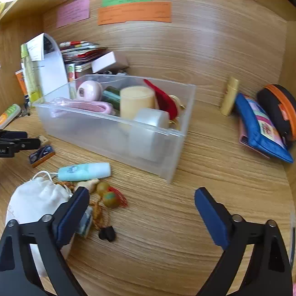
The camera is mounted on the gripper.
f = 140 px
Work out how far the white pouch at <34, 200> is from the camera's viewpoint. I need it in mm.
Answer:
Estimated at 95 millimeters.
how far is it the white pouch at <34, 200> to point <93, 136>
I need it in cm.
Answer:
About 10.9 centimeters apart.
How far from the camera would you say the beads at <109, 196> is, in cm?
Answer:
That's 13.7 centimeters.
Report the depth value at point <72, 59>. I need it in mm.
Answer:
Point <72, 59> sits about 263 millimeters away.
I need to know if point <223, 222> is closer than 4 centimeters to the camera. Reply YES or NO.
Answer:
NO
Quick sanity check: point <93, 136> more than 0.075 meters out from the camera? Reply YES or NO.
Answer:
YES
